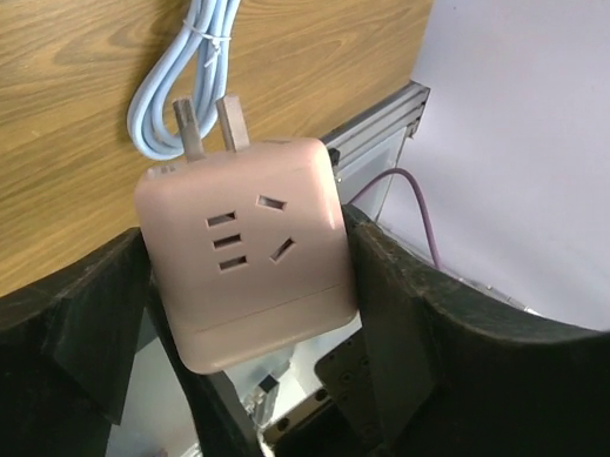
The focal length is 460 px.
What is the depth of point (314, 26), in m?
0.419
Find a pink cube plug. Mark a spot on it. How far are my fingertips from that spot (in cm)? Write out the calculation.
Where the fingertips would meet: at (250, 231), depth: about 14.9 cm
Pink cube plug: at (242, 251), depth: about 12.6 cm
Ahead = object depth - fingertip depth = 12.6 - 14.9 = -2.3 cm
Right of the fingertips: about -0.1 cm
Down from the fingertips: about 0.3 cm
Total distance = sqrt(ahead^2 + right^2 + down^2) = sqrt((-2.3)^2 + (-0.1)^2 + 0.3^2) = 2.3 cm
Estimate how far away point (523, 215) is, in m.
0.678
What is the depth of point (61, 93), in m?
0.267
